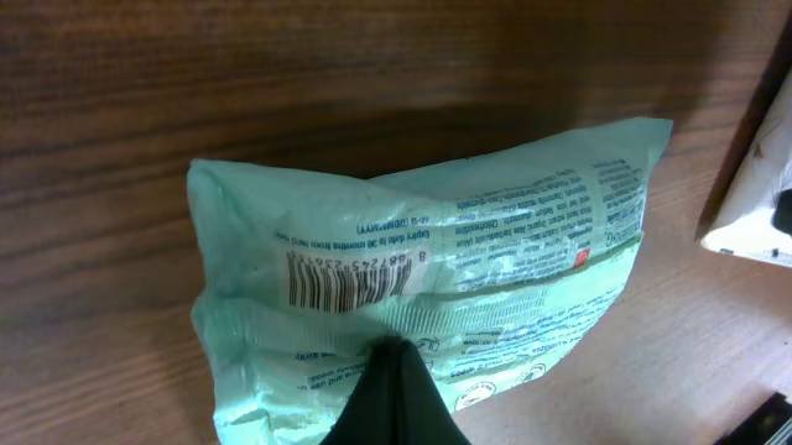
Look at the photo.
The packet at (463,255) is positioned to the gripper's right.
